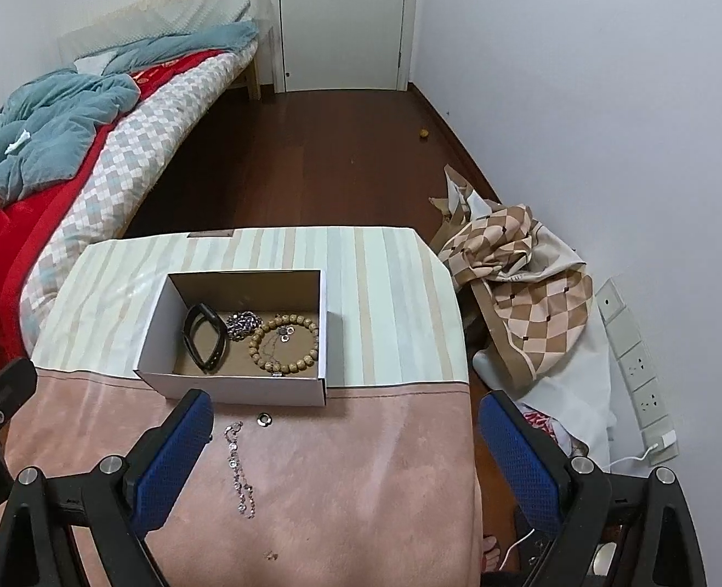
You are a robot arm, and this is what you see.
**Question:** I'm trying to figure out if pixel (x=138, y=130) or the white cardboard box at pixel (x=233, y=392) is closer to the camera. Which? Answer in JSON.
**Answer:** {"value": "white cardboard box at pixel (x=233, y=392)"}

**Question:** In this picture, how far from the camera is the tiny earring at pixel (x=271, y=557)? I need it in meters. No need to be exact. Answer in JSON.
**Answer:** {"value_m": 0.22}

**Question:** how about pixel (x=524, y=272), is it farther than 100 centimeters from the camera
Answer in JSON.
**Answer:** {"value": false}

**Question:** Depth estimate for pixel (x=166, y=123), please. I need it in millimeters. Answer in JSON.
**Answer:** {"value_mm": 736}

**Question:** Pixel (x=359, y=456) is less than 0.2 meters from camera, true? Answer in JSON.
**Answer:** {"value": false}

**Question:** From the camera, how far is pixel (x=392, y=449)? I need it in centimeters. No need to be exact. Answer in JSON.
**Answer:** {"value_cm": 30}

